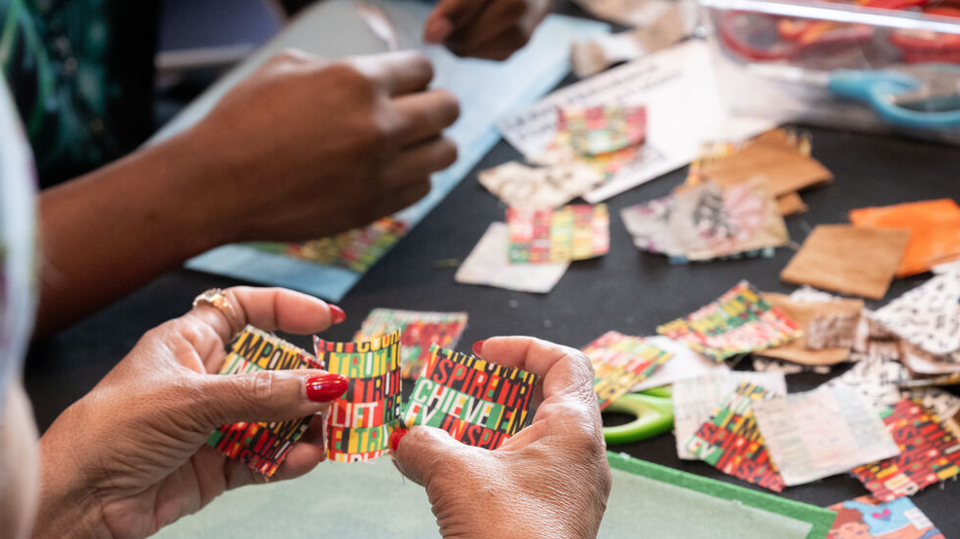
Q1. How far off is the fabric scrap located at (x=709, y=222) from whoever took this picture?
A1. around 73.4cm

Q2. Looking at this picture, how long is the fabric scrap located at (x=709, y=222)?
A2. around 8.3cm

